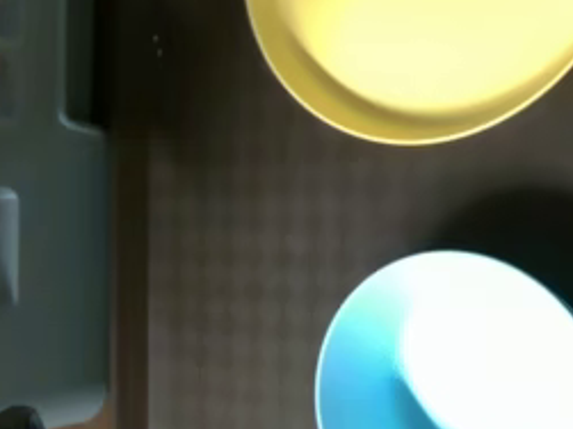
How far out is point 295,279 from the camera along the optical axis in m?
0.37

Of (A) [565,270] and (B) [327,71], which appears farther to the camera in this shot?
(B) [327,71]

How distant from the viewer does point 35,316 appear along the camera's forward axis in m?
0.42

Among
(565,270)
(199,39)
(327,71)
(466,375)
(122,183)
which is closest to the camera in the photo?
(565,270)

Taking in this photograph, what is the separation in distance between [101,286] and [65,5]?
0.514ft

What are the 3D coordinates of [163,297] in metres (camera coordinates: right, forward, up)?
(-0.065, 0.421, -0.045)

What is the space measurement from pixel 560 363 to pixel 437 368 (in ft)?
0.18

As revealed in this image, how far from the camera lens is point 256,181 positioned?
0.38 meters

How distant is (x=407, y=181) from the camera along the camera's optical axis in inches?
13.04

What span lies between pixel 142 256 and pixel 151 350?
2.05 inches

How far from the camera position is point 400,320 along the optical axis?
0.32m

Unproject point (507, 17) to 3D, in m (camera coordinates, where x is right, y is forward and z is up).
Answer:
(0.093, 0.300, 0.083)

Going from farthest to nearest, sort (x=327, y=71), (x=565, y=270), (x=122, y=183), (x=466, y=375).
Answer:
(x=122, y=183) > (x=327, y=71) > (x=466, y=375) > (x=565, y=270)

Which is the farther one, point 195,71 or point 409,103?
point 195,71

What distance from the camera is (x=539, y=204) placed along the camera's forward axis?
294 mm

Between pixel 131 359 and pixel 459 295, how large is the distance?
202 mm

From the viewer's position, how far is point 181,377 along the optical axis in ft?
1.36

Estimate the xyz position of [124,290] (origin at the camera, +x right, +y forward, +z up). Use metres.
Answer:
(-0.088, 0.432, -0.042)

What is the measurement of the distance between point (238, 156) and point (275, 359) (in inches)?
4.13

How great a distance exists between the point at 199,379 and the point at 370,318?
13.7cm

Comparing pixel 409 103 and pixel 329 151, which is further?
pixel 329 151

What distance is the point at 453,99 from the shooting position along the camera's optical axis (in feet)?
1.03

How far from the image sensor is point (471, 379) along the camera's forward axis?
311 millimetres
